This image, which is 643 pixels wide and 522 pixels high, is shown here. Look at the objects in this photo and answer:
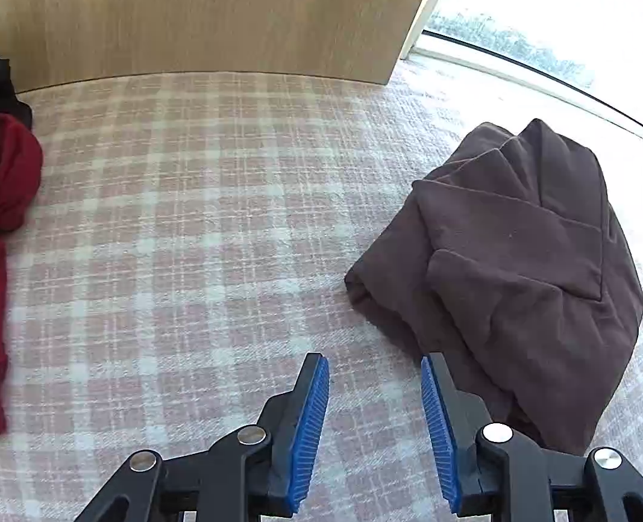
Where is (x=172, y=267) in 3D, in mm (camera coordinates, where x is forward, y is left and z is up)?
(324, 139, -5)

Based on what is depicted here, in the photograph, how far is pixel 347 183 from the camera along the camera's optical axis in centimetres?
42.2

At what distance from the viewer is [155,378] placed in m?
0.28

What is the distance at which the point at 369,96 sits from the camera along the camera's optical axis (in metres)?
0.53

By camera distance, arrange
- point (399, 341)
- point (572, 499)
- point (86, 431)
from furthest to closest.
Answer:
point (399, 341) → point (86, 431) → point (572, 499)

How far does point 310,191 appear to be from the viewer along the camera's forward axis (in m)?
0.40

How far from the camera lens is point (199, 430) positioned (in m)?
0.27

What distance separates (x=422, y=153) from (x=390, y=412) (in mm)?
350

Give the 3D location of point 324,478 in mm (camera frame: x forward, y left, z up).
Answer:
(263, 3, -175)

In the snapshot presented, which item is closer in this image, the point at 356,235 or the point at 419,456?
the point at 419,456

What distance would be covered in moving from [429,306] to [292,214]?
0.17 m

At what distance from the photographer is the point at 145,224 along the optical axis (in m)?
0.34

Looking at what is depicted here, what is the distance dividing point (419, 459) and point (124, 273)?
31.0 cm

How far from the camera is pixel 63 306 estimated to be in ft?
0.91

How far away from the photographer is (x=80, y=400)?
25.0 cm

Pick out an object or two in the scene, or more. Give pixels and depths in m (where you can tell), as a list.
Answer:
- checked bed cover [190,220]: 0.350 m
- brown garment [510,274]

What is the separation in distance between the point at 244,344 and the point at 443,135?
0.42m

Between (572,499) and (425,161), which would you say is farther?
(425,161)
